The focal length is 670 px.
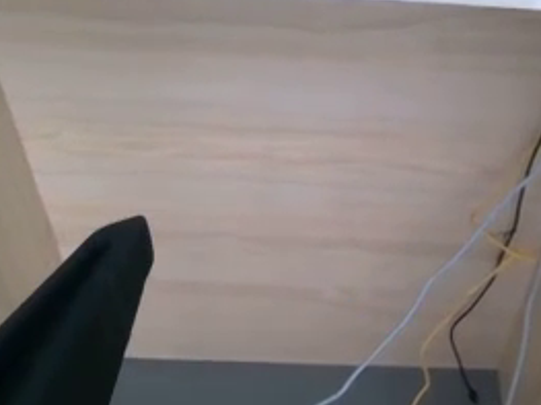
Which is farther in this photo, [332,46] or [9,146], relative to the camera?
[9,146]

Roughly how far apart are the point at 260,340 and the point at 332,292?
17.7 cm

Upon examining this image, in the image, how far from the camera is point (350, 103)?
0.884 m

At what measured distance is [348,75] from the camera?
0.858m

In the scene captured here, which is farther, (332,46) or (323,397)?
(323,397)

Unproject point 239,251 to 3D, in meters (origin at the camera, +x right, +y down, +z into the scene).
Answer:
(-0.043, 0.079, 1.074)

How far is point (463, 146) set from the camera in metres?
0.905

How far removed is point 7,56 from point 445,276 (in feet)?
2.180

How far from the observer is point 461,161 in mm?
921

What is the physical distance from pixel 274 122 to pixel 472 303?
1.467 feet

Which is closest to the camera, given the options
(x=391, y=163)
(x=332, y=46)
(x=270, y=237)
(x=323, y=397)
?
(x=332, y=46)

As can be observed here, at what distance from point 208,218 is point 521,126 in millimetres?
457

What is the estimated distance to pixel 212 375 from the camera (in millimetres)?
1232

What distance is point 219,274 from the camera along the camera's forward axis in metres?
1.110

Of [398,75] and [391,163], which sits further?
[391,163]

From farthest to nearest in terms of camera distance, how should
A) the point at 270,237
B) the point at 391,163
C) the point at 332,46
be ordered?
the point at 270,237 > the point at 391,163 > the point at 332,46

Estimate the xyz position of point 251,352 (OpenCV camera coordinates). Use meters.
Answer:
(-0.029, 0.270, 1.231)

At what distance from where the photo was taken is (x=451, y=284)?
3.482ft

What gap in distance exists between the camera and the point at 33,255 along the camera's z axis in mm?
1011

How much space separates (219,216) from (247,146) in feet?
0.439

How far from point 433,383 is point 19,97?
0.785 meters

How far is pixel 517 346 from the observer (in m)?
1.087

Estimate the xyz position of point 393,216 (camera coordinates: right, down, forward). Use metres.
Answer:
(0.181, 0.023, 0.995)
